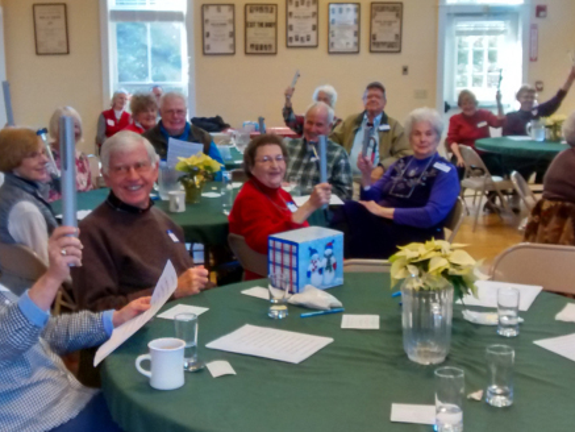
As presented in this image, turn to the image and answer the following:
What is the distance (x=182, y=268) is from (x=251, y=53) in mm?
7401

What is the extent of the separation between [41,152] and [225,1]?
6.55 meters

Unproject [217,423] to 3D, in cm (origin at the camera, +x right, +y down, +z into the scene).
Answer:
(-15, 43, 166)

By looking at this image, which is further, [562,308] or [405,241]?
[405,241]

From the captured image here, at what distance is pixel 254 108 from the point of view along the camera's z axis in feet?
33.0

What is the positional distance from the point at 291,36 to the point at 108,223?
7.57 meters

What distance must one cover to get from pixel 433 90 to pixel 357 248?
6.41 meters

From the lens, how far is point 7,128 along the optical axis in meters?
3.80

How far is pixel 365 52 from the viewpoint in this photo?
1005cm

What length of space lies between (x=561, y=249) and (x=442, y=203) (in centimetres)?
118

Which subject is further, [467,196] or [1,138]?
[467,196]

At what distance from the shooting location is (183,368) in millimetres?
1922

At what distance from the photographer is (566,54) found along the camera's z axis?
33.9 ft

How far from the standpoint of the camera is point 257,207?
358cm

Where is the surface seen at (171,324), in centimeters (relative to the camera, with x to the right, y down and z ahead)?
(-34, 32, 235)

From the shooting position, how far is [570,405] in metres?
1.75

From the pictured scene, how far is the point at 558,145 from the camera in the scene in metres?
7.30

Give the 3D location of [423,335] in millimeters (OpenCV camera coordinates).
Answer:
(344, 302, 2009)

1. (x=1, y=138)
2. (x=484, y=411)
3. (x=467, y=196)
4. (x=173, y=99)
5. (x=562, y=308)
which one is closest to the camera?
(x=484, y=411)

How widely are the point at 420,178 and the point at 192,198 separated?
4.15ft

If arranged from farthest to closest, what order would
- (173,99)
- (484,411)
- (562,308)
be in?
(173,99) → (562,308) → (484,411)

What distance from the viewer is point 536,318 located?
2377 mm

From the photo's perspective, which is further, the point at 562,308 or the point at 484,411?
the point at 562,308
